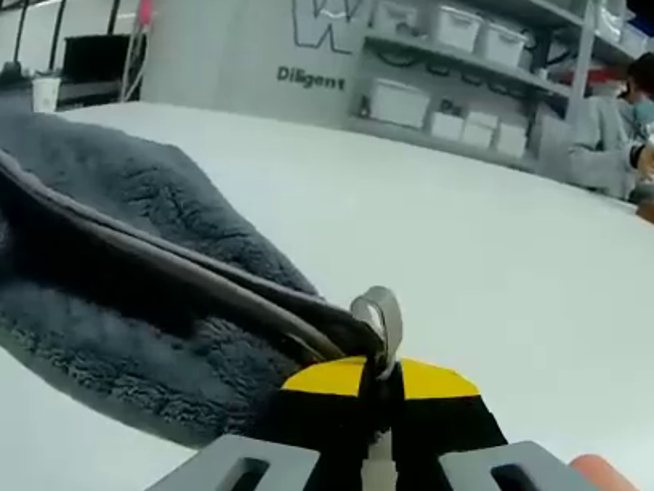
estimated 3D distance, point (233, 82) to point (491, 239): 2630mm
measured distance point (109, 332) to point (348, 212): 251mm
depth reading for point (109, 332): 103mm
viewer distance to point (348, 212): 323mm
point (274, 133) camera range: 691mm
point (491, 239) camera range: 317mm
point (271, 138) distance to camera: 624mm
